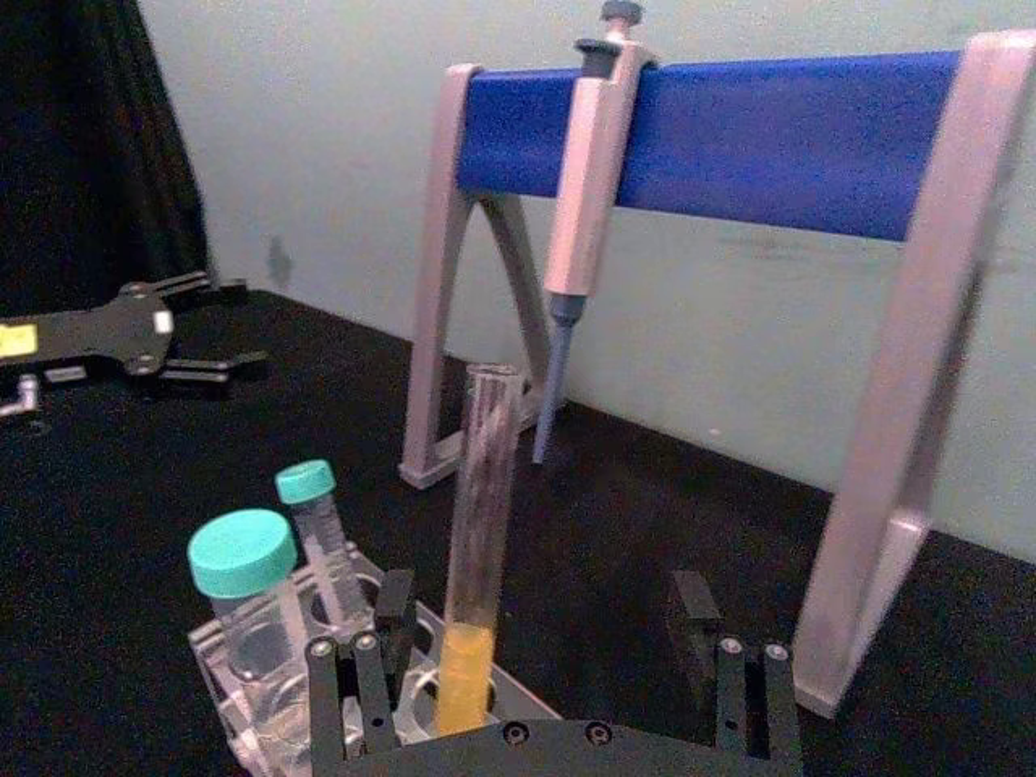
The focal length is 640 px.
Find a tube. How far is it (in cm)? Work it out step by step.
Location: (483, 518)
Edge pixels: (451, 547), (504, 552)
Size in the image = √((504 - 451)² + (552 - 547)²) = 53 px
Actual size ≈ 1.8 cm
Distance from the camera = focal length · actual size / size in the image = 640 · 1.8 / 53 = 21.7 cm
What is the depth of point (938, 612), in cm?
33.3
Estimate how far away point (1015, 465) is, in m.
0.353
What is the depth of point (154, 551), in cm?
40.7
